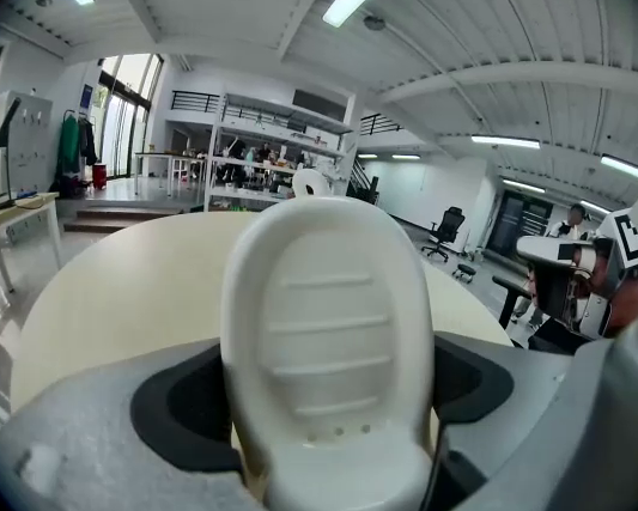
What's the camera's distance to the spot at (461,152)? 361.0 centimeters
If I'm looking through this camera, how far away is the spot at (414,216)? 528.4 centimeters
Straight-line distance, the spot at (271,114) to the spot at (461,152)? 481.5 centimeters
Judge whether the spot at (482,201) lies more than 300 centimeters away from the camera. yes
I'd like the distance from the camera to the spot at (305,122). 241.0 centimeters
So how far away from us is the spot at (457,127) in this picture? 258.3 centimeters
